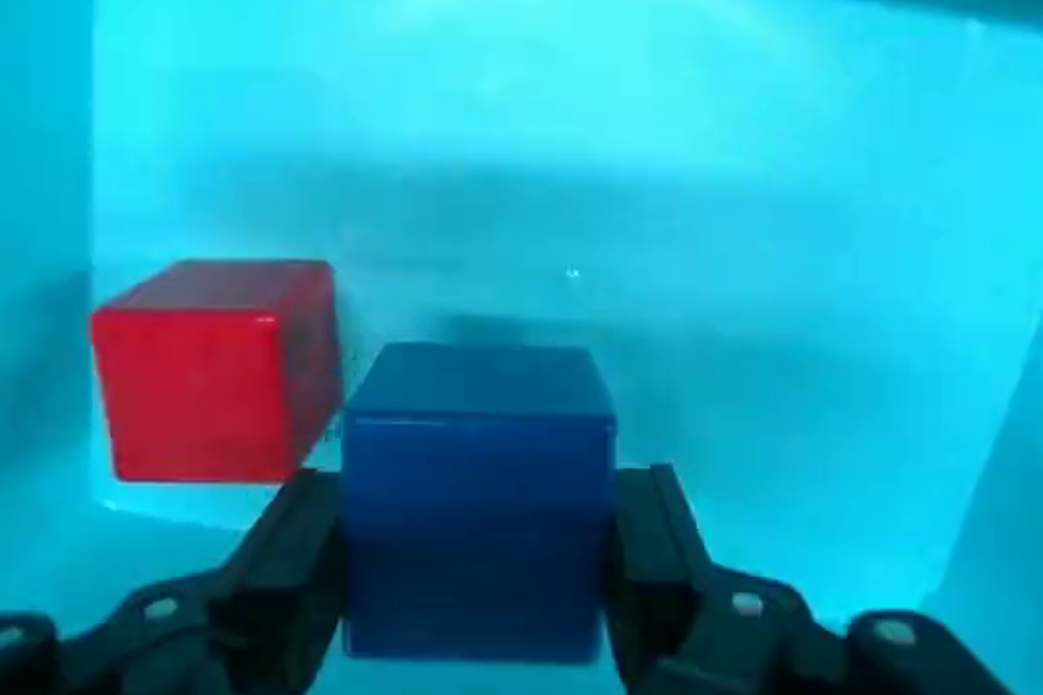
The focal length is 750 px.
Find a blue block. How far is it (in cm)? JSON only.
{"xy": [476, 504], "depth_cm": 12.0}
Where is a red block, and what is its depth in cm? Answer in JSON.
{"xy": [221, 370], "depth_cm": 18.6}
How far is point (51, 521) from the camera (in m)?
0.237
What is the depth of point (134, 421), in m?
0.189
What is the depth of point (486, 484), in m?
0.120
